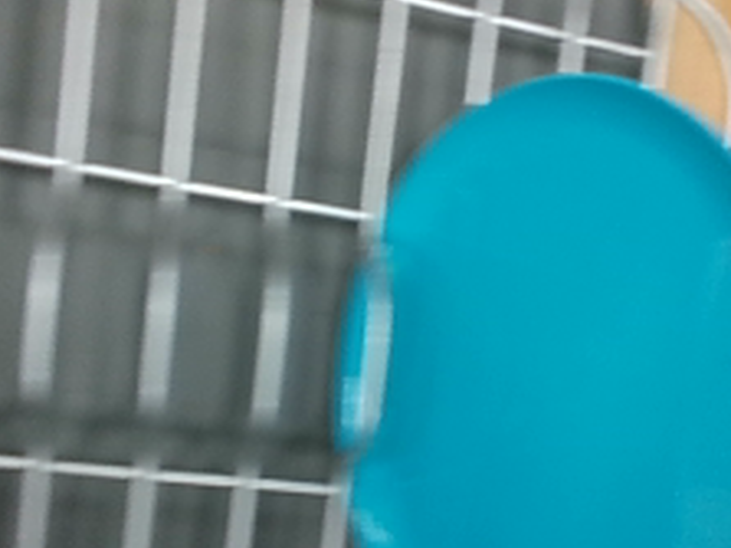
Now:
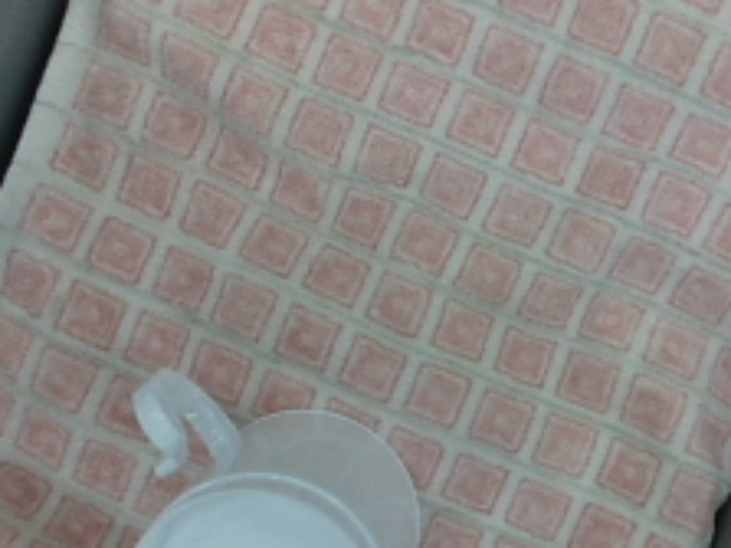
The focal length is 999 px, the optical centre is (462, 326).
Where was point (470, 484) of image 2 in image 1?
out of view
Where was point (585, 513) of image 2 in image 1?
out of view
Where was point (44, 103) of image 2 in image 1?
out of view
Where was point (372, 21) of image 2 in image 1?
out of view
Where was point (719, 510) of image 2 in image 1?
out of view
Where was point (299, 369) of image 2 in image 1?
out of view
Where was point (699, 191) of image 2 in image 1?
out of view
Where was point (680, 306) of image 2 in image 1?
out of view
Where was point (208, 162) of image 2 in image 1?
out of view
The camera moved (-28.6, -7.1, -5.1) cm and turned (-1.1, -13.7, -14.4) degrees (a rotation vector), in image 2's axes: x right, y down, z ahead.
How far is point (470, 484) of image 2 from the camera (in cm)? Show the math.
Same point in image 1: out of view, so can't triangulate
Depth ≈ 32.5 cm
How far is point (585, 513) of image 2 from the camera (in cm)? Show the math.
Same point in image 1: out of view, so can't triangulate
Depth ≈ 32.6 cm
